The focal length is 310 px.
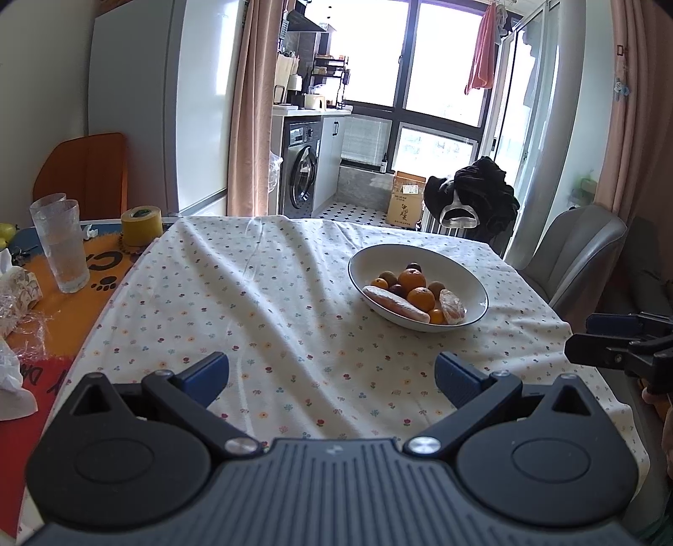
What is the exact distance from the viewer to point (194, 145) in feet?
3.14

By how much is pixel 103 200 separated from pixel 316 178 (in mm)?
1668

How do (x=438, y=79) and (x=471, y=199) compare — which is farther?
(x=438, y=79)

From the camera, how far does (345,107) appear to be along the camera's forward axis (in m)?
2.61

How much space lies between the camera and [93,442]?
48 mm

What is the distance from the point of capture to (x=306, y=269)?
478 millimetres

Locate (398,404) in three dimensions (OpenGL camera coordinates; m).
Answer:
(0.066, -0.124, -0.290)

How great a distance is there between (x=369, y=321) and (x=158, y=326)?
0.861 feet

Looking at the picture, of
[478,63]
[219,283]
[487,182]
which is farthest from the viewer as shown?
[478,63]

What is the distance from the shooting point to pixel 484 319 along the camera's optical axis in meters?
0.43

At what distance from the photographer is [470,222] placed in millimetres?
1259

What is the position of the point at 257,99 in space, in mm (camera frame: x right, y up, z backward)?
(-315, 765, -1135)

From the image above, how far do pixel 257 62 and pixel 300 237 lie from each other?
1.00m

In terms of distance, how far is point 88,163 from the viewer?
81.2 centimetres

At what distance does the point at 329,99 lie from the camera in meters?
2.46

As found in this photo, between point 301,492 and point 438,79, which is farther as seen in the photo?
point 438,79

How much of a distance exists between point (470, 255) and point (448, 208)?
0.77 m

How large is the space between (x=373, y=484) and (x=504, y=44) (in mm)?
2631

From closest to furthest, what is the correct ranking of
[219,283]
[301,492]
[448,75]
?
[301,492] < [219,283] < [448,75]

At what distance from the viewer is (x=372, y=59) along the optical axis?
7.808 feet

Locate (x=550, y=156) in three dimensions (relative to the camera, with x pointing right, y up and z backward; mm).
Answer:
(974, 552, -1065)

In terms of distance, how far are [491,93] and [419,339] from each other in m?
2.74
